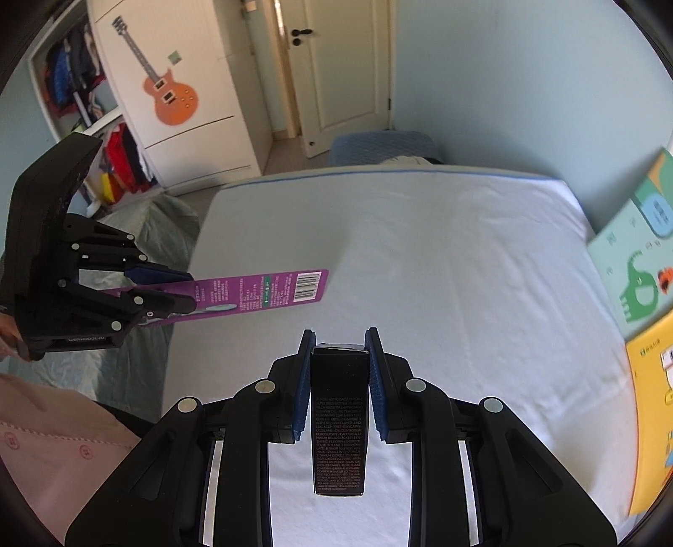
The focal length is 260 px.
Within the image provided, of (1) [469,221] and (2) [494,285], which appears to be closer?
(2) [494,285]

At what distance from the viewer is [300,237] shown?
0.320 meters

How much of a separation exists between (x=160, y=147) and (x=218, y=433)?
197.7cm

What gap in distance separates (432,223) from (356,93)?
1.719m

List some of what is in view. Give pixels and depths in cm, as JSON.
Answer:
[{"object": "slim black carton", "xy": [340, 420], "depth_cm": 9.9}, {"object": "guitar sticker", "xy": [168, 92], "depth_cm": 100.6}, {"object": "blue cushion", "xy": [382, 147], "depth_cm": 93.7}, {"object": "door", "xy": [340, 63], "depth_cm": 126.6}]

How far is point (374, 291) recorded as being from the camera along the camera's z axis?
0.272 meters

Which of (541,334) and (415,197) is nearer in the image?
(541,334)

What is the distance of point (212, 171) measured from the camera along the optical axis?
5.133ft

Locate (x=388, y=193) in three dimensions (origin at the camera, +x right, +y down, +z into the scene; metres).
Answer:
(0.069, -0.116, 0.355)

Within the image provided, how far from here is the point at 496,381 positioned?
0.678 feet

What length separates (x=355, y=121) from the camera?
170.3 cm

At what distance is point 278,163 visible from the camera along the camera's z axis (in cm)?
173.4

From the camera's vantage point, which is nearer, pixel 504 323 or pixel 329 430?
pixel 329 430

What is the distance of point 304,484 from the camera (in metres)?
0.171

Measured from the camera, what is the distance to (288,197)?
1.196ft

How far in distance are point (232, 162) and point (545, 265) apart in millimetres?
1785

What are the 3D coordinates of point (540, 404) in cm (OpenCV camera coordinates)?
(20.9, 13.5, 18.3)

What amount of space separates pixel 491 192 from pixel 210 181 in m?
1.813
